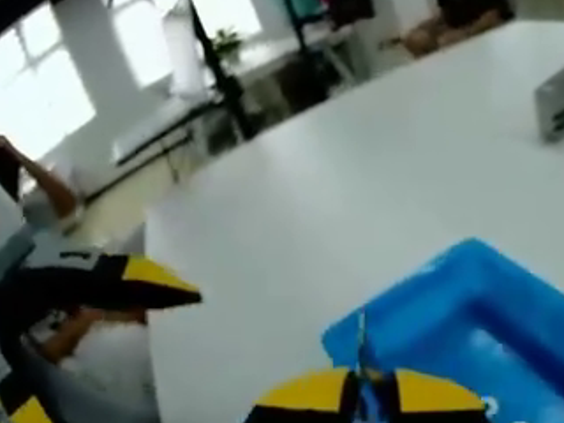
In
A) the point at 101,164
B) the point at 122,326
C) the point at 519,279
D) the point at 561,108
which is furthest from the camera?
the point at 101,164

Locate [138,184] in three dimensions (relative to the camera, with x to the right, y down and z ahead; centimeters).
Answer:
(-147.8, -25.2, 363.2)

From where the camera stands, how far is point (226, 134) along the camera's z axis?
7.265 feet

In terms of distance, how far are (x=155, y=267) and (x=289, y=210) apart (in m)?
0.256

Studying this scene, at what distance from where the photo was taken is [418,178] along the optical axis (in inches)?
15.86

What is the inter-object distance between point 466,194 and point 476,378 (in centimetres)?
20.6

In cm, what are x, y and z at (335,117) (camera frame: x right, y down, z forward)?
(9.9, -17.9, 69.1)

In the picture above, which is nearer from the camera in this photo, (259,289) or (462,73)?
(259,289)

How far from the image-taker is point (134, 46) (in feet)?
11.449

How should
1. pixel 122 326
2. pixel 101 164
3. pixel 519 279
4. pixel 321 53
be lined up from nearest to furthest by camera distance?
pixel 519 279 → pixel 122 326 → pixel 321 53 → pixel 101 164

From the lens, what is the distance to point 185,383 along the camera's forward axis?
29.9cm

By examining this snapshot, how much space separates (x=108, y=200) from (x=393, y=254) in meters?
3.928

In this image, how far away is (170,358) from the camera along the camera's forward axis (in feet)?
1.090

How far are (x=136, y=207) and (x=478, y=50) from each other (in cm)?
293.8

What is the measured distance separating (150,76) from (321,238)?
385.5 centimetres

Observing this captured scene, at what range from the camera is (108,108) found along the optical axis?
3.665 metres

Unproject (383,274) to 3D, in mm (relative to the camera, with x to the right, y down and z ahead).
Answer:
(85, 55, 310)

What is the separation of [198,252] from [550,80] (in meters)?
0.481

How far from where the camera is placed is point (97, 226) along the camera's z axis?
3160mm

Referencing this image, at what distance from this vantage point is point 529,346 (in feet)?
0.608

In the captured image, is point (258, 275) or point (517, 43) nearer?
point (258, 275)

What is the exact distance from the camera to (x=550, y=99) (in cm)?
31.5
